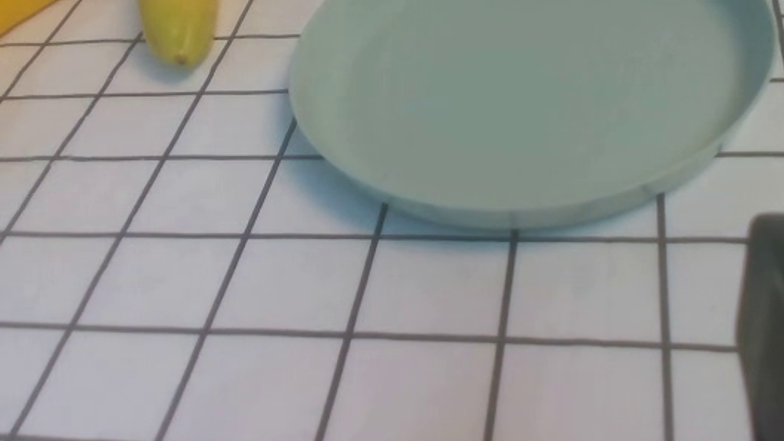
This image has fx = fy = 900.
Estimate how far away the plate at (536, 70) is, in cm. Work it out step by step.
Real size ≈ 18.5 cm
Opposite edges: (291, 70), (769, 70)
Size in the image = 769 - 291 = 478 px
Distance from the camera = focal length · real size / size in the image = 900 · 18.5 / 478 = 34.8 cm
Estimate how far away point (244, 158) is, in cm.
35.5
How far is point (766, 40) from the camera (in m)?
0.34
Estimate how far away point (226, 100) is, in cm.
38.6
